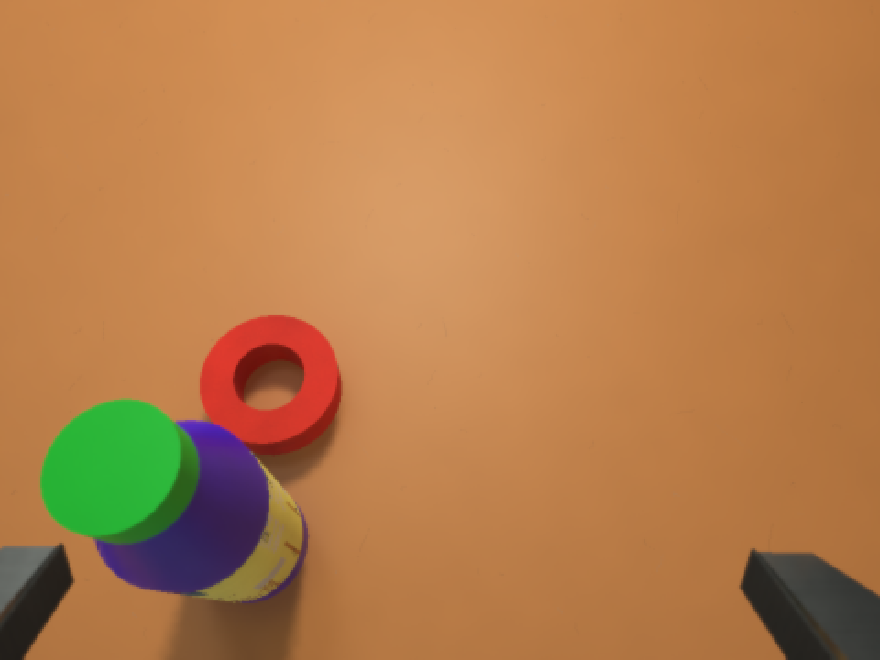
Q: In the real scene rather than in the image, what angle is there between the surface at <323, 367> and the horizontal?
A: approximately 0°
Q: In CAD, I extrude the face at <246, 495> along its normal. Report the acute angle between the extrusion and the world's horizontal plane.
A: approximately 21°
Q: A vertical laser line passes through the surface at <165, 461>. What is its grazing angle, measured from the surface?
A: approximately 90°
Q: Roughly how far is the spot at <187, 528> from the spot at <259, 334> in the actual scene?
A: approximately 5.4 inches
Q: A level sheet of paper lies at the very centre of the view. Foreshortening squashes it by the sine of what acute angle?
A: approximately 63°
